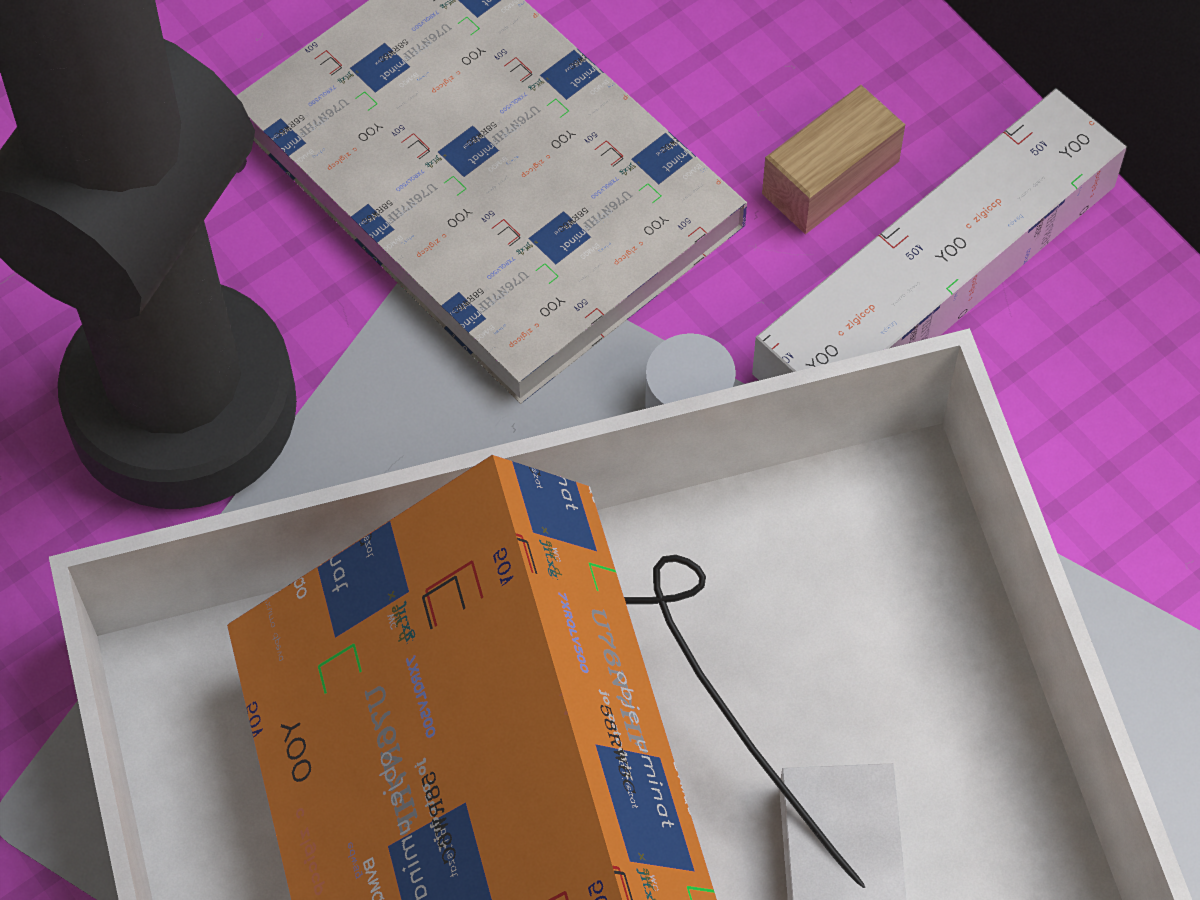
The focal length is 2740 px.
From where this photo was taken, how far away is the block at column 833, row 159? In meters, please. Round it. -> around 1.3 m
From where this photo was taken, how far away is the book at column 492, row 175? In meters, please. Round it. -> around 1.3 m
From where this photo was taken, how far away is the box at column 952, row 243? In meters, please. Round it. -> around 1.2 m
